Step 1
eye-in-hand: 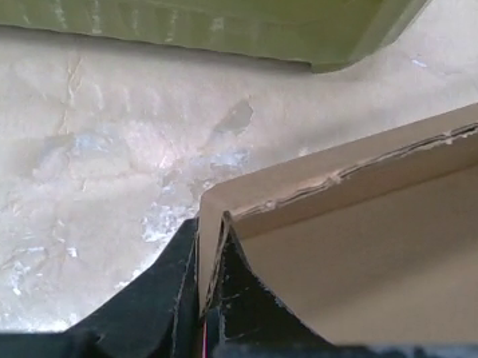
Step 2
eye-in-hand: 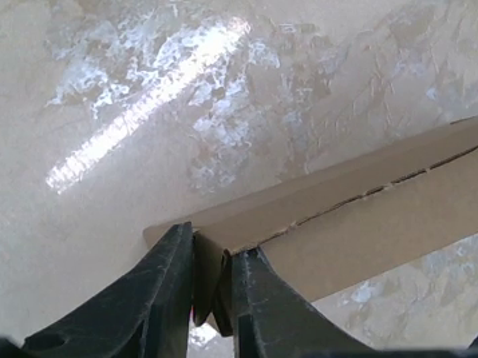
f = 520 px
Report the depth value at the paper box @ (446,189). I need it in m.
0.158
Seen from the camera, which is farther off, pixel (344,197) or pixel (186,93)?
pixel (186,93)
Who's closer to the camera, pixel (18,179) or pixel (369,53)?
pixel (18,179)
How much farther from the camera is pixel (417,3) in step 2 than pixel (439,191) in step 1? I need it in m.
0.056
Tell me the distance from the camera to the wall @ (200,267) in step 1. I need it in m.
0.111
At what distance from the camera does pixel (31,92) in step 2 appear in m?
0.267
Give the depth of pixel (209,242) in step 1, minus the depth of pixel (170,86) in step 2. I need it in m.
-0.160
